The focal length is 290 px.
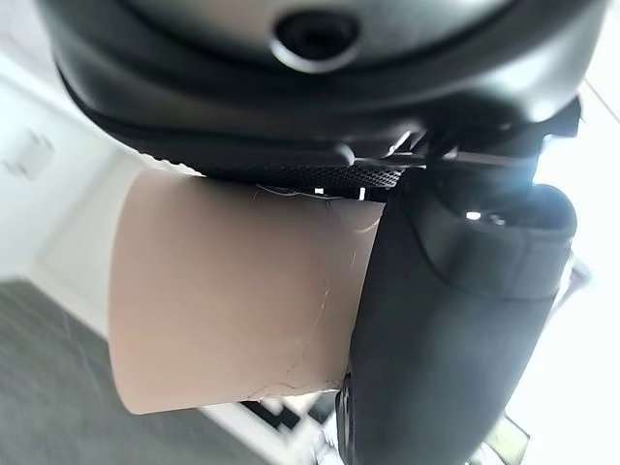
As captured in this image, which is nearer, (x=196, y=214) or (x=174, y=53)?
(x=174, y=53)

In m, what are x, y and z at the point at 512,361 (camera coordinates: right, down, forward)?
(0.042, 0.027, 0.066)

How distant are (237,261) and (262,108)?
45mm

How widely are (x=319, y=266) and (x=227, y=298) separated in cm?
2.7

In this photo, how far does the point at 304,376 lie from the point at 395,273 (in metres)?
0.04

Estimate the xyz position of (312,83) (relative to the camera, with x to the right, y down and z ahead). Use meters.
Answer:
(-0.002, -0.027, 0.050)

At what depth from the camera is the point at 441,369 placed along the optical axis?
0.07 metres

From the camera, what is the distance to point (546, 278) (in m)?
0.06

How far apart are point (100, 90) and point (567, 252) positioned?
0.09 metres

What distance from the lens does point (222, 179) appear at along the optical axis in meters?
0.09

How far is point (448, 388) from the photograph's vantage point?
69 millimetres

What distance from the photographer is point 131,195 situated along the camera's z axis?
0.08 metres

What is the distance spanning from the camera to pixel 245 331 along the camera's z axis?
0.270 ft

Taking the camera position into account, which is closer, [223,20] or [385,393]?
[223,20]

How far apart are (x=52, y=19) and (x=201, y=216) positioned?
4.9 cm

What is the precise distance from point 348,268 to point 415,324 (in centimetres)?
2.7

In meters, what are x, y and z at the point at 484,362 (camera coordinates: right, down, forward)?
(0.036, 0.027, 0.066)

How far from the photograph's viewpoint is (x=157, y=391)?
0.265ft

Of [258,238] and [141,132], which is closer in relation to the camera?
[141,132]

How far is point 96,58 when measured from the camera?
0.04 meters

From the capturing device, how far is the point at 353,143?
5.8cm
